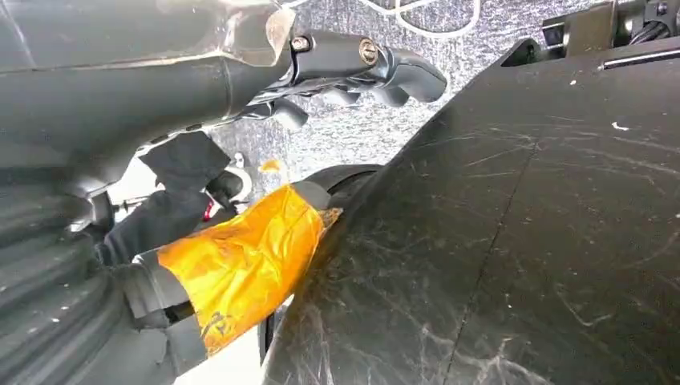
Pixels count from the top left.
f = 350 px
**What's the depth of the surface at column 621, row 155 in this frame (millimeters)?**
71

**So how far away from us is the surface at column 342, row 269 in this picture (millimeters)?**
83

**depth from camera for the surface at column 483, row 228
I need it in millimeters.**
71

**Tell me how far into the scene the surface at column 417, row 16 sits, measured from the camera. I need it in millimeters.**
607

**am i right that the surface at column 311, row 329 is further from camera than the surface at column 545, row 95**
Nope.

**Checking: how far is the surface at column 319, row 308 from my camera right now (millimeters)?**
79

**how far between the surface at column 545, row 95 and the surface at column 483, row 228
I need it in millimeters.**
62

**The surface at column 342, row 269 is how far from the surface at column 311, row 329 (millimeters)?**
15

